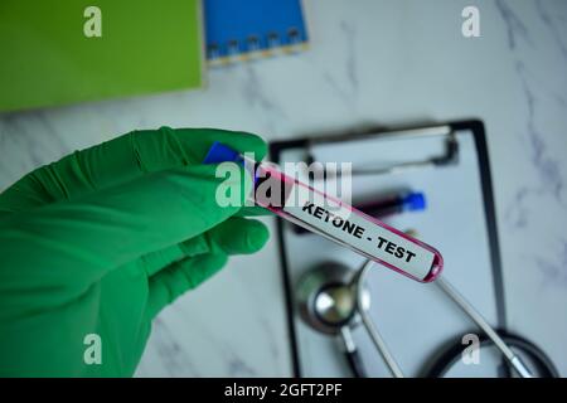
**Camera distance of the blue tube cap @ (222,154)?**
Maybe 29cm.

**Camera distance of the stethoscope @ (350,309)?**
Maybe 37cm.

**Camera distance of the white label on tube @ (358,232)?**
Maybe 29cm.

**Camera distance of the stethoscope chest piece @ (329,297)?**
Maybe 37cm.

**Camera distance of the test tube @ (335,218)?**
Maybe 28cm.

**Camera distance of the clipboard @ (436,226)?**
Maybe 38cm.

